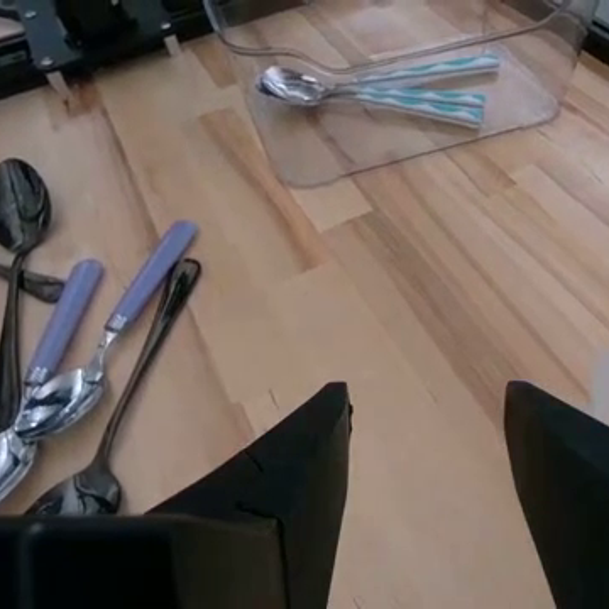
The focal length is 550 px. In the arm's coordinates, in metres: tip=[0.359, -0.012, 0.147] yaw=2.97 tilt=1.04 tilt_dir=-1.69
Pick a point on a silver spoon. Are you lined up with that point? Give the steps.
Silver spoon: pixel (61, 400)
Going straight down, the gripper lands at: (437, 586)
Offset right in the picture ≈ -0.192 m
Offset up in the picture ≈ 0.087 m
Picture right, in the arm's axes = (cos(yaw), sin(yaw)) = (cos(2.97), sin(2.97)) = (-0.985, 0.171)
Picture up, in the arm's axes = (-sin(yaw), cos(yaw)) = (-0.171, -0.985)
Move = offset right · picture right + offset up · picture up = -0.192 · (-0.985, 0.171) + 0.087 · (-0.171, -0.985) = (0.174, -0.119) m
Target = tip + move = (0.359, -0.012) + (0.174, -0.119) = (0.533, -0.131) m
Distance to move = √(0.174² + (-0.119)²) = 0.211 m
Lined up (within 0.02 m)? 0.211 ≥ 0.02, so no
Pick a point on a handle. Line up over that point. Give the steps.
Handle: pixel (178, 237)
Going straight down, the gripper lands at: (437, 586)
Offset right in the picture ≈ -0.160 m
Offset up in the picture ≈ 0.211 m
Picture right, in the arm's axes = (cos(yaw), sin(yaw)) = (cos(2.97), sin(2.97)) = (-0.985, 0.171)
Picture up, in the arm's axes = (-sin(yaw), cos(yaw)) = (-0.171, -0.985)
Move = offset right · picture right + offset up · picture up = -0.160 · (-0.985, 0.171) + 0.211 · (-0.171, -0.985) = (0.122, -0.235) m
Target = tip + move = (0.359, -0.012) + (0.122, -0.235) = (0.481, -0.247) m
Distance to move = √(0.122² + (-0.235)²) = 0.265 m
Lined up before moving (within 0.02 m)? 0.265 ≥ 0.02, so no
